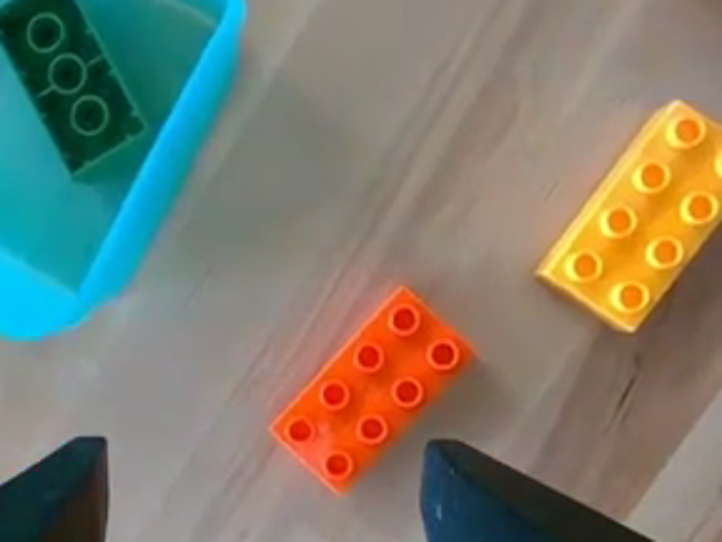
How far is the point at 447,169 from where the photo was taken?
286 mm

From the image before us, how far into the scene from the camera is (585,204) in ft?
0.938

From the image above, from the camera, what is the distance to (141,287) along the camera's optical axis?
28.5 centimetres

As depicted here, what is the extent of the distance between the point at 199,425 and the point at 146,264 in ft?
0.199

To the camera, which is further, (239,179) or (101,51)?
(239,179)

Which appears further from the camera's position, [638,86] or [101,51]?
[638,86]

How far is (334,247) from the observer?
0.935 feet

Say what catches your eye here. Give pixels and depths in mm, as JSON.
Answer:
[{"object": "orange-red brick", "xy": [372, 390], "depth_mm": 264}]

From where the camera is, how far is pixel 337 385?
26.3cm

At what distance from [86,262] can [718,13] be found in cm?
22.3

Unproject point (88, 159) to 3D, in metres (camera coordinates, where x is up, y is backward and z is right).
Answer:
(0.038, -0.266, -0.092)

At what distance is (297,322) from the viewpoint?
0.284 m

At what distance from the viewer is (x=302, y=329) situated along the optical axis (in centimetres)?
28.4

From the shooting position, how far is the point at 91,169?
0.263 m

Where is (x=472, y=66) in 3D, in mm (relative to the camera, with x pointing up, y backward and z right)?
(67, -287, 35)

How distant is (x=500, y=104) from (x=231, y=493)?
6.33 inches

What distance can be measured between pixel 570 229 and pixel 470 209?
0.105 ft
